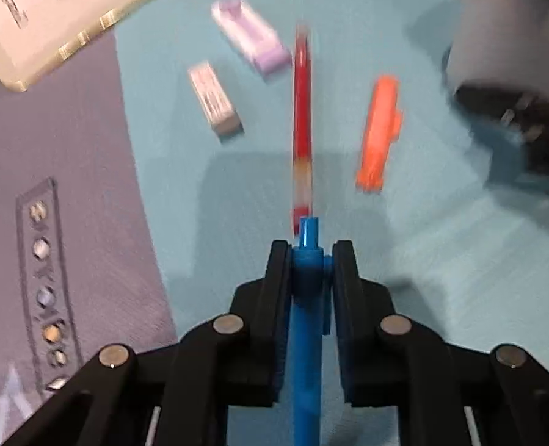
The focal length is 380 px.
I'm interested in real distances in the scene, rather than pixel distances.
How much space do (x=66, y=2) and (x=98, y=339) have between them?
26.2cm

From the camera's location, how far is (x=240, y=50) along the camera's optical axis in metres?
0.215

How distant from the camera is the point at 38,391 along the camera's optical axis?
174 mm

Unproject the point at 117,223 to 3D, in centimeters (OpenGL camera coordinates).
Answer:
(-9.0, -0.3, -20.2)

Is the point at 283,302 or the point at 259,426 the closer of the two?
the point at 283,302

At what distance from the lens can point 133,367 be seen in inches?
2.91

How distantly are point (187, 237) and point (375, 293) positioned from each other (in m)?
0.119

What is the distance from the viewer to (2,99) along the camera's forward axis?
10.50 inches

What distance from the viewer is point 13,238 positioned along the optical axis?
21.4cm

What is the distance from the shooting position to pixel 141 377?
0.075 meters

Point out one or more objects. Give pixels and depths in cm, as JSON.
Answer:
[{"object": "blue pen", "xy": [306, 377], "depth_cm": 11.8}]

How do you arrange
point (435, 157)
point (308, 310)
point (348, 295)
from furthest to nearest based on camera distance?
1. point (435, 157)
2. point (308, 310)
3. point (348, 295)

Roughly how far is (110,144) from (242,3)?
5.21 inches

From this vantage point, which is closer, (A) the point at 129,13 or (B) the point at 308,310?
(B) the point at 308,310

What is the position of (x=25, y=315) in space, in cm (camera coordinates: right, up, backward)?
(-15.6, -6.5, -19.3)

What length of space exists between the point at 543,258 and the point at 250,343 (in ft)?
0.502

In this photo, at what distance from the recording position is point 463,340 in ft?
0.487

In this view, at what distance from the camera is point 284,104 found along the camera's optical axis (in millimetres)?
207
